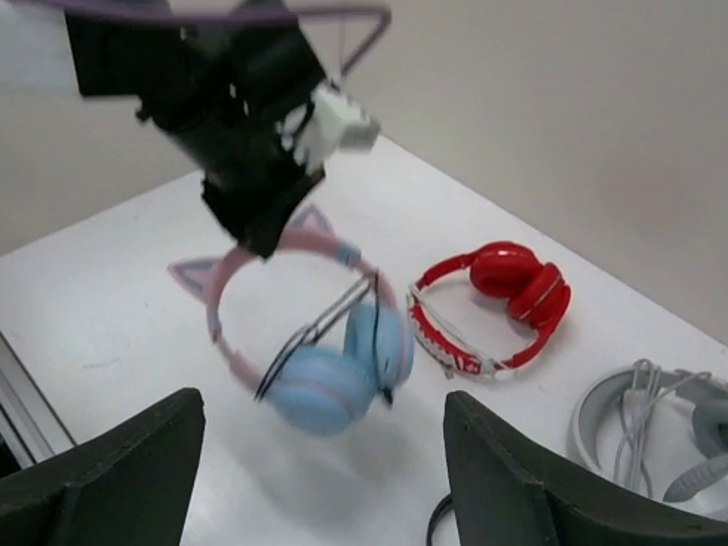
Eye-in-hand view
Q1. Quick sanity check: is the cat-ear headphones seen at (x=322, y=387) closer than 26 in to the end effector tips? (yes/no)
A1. Yes.

